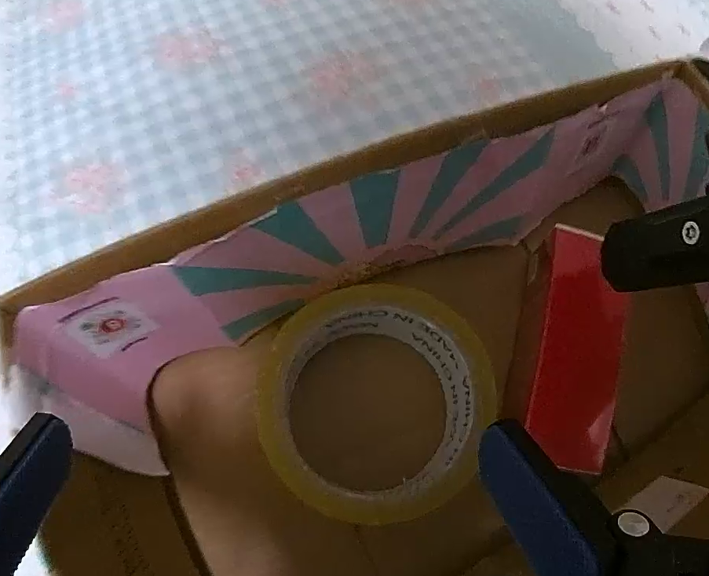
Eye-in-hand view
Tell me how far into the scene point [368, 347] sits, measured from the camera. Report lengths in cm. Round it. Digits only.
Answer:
23
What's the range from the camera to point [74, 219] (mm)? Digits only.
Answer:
268
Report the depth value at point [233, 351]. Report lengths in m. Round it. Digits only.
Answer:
0.24
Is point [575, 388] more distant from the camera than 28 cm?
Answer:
Nope.
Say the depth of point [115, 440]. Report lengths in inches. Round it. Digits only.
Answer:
7
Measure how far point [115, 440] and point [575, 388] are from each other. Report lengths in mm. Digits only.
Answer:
193
